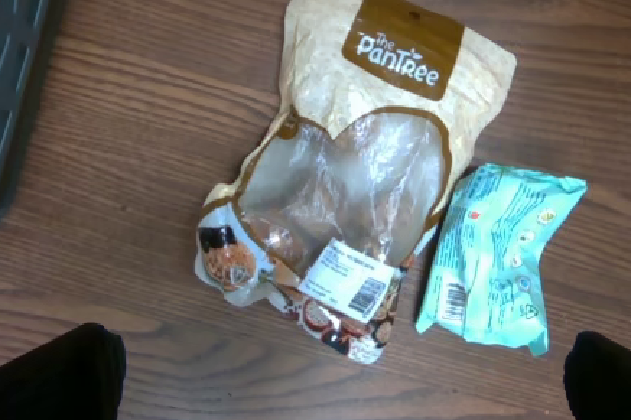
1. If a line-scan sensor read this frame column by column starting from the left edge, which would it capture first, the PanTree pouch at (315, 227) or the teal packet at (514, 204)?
The PanTree pouch.
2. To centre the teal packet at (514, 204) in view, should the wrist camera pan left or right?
Right.
